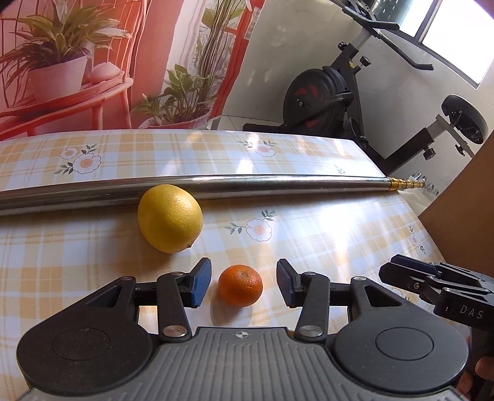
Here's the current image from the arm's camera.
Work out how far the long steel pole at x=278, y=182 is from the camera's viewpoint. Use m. Roughly 0.281 m from the viewpoint.
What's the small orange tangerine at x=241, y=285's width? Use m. roughly 0.038 m
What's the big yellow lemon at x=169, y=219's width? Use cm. Just about 5.8 cm.
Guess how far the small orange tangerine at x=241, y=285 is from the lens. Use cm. I'd say 18.0 cm.
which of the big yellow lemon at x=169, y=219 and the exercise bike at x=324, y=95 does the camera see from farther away The exercise bike, I'd say.
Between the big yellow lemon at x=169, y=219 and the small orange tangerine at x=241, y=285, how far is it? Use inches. Roughly 3.0 in in a straight line.
